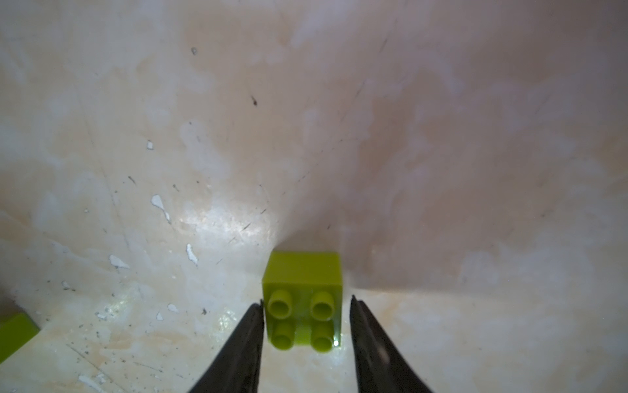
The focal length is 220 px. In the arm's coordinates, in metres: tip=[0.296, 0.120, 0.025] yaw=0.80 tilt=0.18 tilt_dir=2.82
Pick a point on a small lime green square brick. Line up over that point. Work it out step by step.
Small lime green square brick: pixel (302, 281)
Going straight down, the gripper lands at: (308, 315)
Error right in the picture ≈ -0.002 m
Error up in the picture ≈ 0.019 m
Picture right, in the arm's axes = (cos(yaw), sin(yaw)) = (cos(0.80), sin(0.80)) = (0.697, 0.717)
Picture up, in the arm's axes = (-sin(yaw), cos(yaw)) = (-0.717, 0.697)
Move = error right × picture right + error up × picture up = -0.002 × (0.697, 0.717) + 0.019 × (-0.717, 0.697) = (-0.015, 0.012) m
Goal = tip + move = (0.296, 0.120) + (-0.015, 0.012) = (0.281, 0.132) m
Length of the move = √((-0.015)² + 0.012²) = 0.019 m
Lined up before moving (within 0.02 m)? 0.019 < 0.02, so yes
